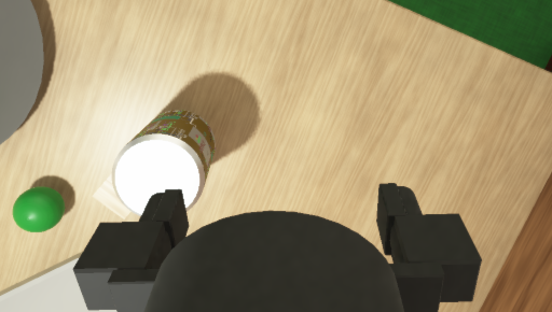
spatial distance the ball at (38, 209) to the can at (165, 160)	16.5 centimetres.
closer one (point (465, 47), the can at (165, 160))	The can at (165, 160).
true distance point (465, 47) to point (137, 178)	35.2 centimetres.
nearer item, point (300, 201) vs point (137, 178)	Point (137, 178).
